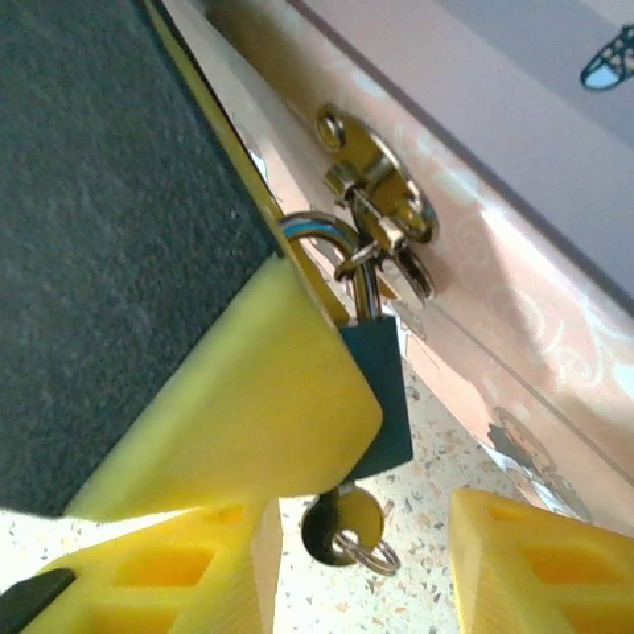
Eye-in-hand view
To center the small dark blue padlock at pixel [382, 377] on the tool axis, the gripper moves 3 millimetres to the right and 26 millimetres up.
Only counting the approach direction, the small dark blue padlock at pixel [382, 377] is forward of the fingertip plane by 5 millimetres.
